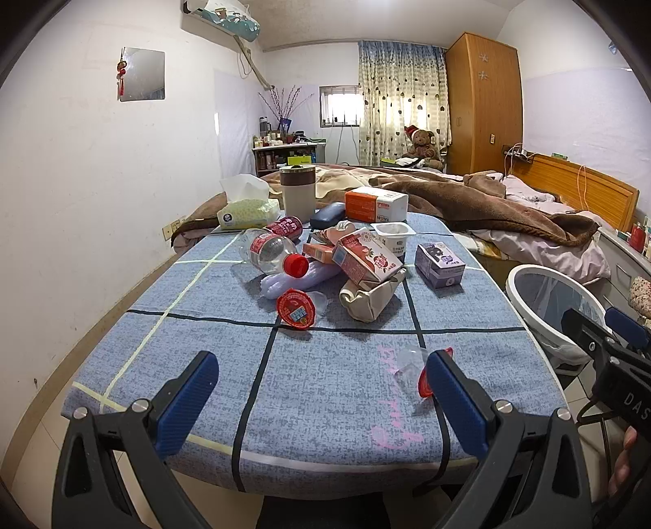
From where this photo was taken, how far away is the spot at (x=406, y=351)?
about 23.9 cm
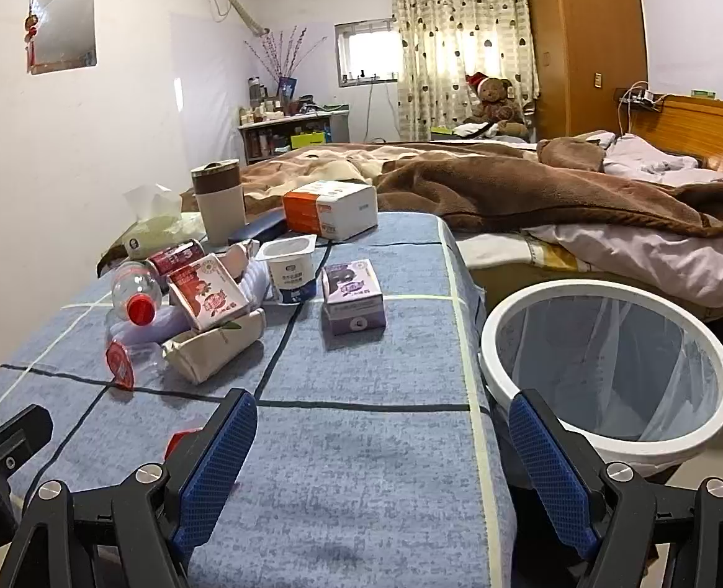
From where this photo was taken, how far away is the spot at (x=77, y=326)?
about 41.0 cm
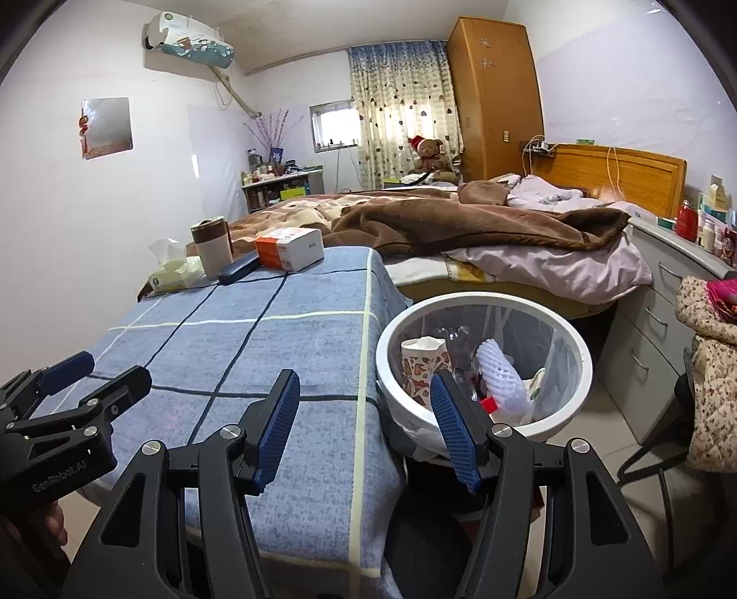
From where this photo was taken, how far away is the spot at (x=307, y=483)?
about 17.6 cm
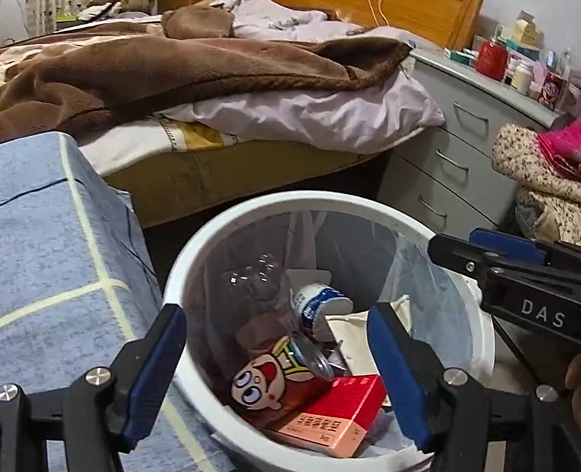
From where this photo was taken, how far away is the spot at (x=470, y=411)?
about 6.5 cm
